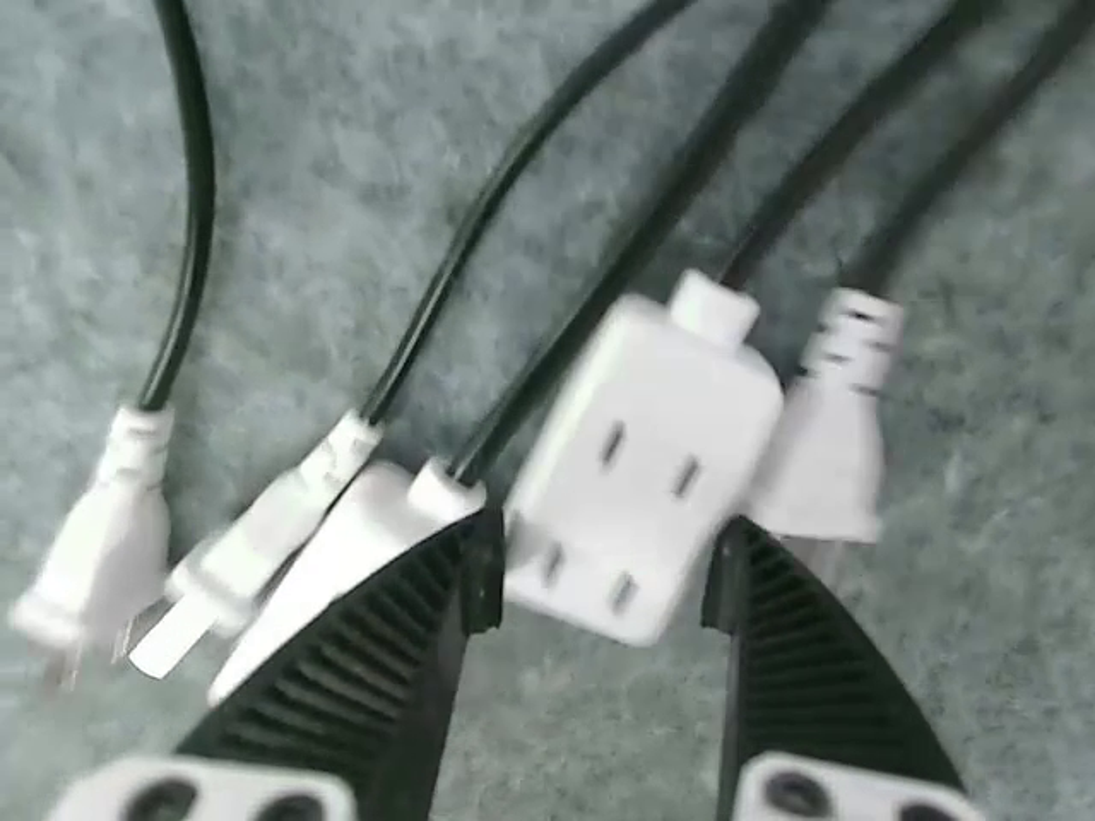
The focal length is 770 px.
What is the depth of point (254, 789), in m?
0.071
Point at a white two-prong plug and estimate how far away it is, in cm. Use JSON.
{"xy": [105, 568], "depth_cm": 12.5}
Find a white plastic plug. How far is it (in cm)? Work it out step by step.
Location: (662, 418)
Edges: (561, 619), (730, 291)
Apparent span = sqrt((730 - 561)**2 + (619 - 291)**2) = 369 px
Real span ~ 5.7 cm
Depth = focal length * real span / apparent span = 770 * 5.7 / 369 = 11.9 cm
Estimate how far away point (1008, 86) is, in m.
0.111
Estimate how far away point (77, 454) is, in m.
0.137
